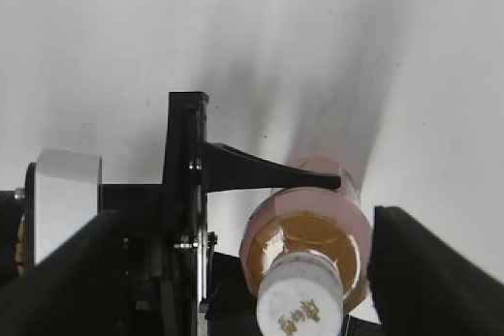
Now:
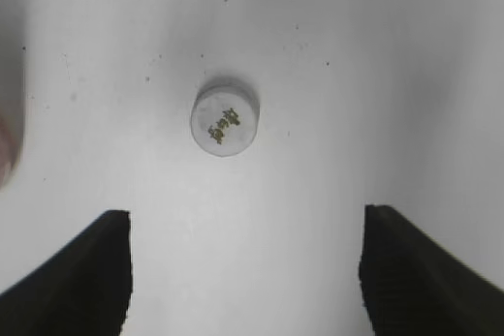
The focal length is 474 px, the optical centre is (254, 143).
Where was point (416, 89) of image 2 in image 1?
out of view
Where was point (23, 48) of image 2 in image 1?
[358, 105]
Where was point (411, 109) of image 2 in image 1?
out of view
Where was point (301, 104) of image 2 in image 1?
out of view
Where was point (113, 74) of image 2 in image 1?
[406, 123]
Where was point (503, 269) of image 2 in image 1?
out of view
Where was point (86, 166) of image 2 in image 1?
[379, 175]
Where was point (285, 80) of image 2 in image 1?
out of view
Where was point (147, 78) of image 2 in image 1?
[426, 127]
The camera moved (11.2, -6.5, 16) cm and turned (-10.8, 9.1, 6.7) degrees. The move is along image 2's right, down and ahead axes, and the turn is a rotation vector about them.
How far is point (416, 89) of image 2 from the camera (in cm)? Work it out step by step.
Same point in image 1: out of view, so can't triangulate
Depth by eye ≈ 20.9 cm
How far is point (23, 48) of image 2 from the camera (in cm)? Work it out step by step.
Same point in image 1: (358, 105)
Lens distortion: small
Without the rotation = (358, 105) rotated by (10.8, -9.1, -6.7) degrees = (273, 7)
Shift in x = 273 - 23 = 250 px
Pixels from centre = 273 - 254 = 19 px
Depth = (focal length × move right - pixels from centre × move ahead) / shift = (474 × 11.2 - 19 × 16) / 250 = (5308.8 - 304) / 250 = 5004.8 / 250 = 20.0 cm
